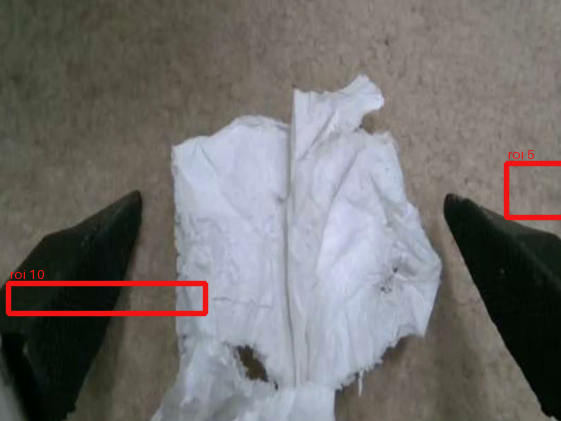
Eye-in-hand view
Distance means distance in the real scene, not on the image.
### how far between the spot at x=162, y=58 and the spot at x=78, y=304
9 centimetres

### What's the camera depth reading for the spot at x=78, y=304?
8 centimetres

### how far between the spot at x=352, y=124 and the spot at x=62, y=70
12 centimetres

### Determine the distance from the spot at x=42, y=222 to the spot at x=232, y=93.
8 centimetres

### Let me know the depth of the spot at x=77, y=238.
9 centimetres

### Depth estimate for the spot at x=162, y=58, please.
14 centimetres

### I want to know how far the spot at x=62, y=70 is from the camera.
14 centimetres

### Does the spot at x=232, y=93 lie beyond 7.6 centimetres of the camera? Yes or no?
yes

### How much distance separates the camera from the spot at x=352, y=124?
14 centimetres

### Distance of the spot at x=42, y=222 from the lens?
12 centimetres

